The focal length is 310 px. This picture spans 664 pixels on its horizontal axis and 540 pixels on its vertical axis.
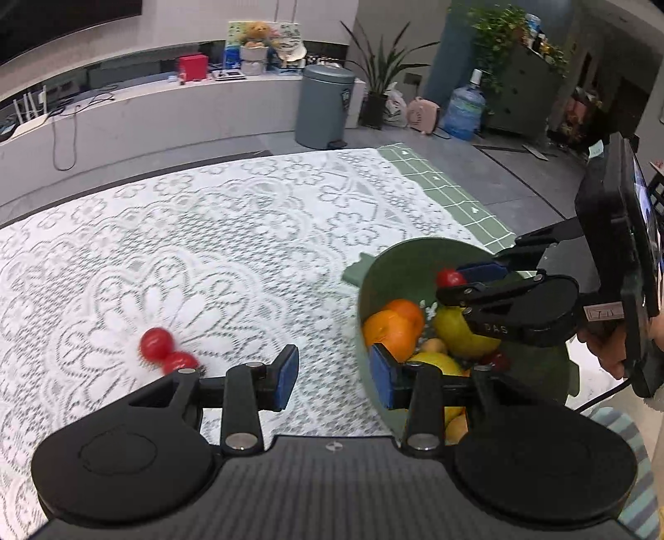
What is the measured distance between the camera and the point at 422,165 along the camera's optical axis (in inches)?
22.72

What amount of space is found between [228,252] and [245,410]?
28.1 cm

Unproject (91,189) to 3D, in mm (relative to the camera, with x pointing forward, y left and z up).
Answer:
(997, 1047, 382)

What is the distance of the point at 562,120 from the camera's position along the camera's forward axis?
312.5 cm

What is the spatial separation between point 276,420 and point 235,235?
0.219 metres

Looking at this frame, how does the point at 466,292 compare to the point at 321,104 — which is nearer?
the point at 466,292

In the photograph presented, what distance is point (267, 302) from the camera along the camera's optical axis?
29.6 cm

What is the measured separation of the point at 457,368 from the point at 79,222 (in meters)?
0.483

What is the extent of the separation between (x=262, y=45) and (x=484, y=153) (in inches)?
68.03

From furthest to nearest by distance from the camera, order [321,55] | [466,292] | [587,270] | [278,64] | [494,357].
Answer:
[321,55] → [278,64] → [494,357] → [466,292] → [587,270]

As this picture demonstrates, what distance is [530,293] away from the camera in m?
0.166

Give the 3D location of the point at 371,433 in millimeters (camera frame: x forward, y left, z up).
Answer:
(225, -31, -125)

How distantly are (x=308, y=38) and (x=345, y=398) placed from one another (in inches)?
73.25

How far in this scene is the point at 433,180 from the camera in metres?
0.543

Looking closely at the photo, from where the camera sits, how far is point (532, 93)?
212.9 centimetres

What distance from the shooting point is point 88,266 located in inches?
10.95

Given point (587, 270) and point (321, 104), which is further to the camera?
point (321, 104)

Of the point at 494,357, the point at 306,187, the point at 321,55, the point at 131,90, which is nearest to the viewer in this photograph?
the point at 494,357

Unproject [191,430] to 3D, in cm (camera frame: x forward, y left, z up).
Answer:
(6.0, 3.3, -3.5)

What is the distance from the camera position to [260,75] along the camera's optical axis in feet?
4.229

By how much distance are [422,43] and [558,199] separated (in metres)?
1.512

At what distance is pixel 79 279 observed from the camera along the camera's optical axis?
263mm

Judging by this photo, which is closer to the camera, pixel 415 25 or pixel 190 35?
pixel 190 35
